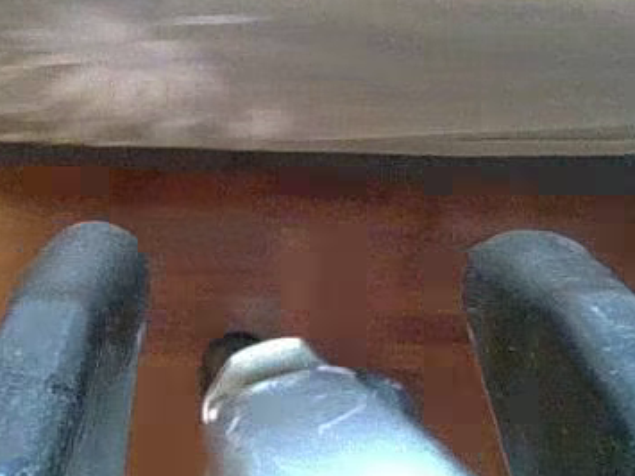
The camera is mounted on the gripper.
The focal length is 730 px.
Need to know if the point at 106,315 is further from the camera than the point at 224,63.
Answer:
No
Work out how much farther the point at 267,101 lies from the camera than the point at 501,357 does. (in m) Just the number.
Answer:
0.246
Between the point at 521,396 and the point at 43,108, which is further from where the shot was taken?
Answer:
point at 43,108
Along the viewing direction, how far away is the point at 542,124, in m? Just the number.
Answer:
0.356
